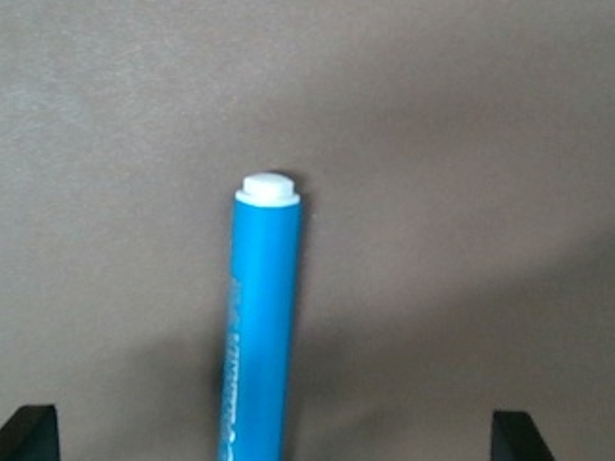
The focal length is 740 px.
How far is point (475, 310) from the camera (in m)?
0.18
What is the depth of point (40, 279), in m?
0.19
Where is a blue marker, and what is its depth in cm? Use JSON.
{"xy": [264, 203], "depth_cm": 17.3}
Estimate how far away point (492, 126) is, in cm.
17.9
